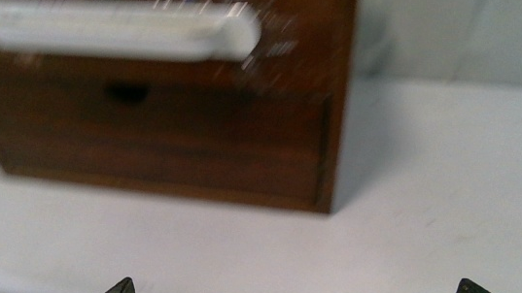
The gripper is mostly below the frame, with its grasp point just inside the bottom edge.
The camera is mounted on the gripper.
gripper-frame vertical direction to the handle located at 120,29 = up
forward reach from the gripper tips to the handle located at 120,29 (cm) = 19.0
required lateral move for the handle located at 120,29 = left
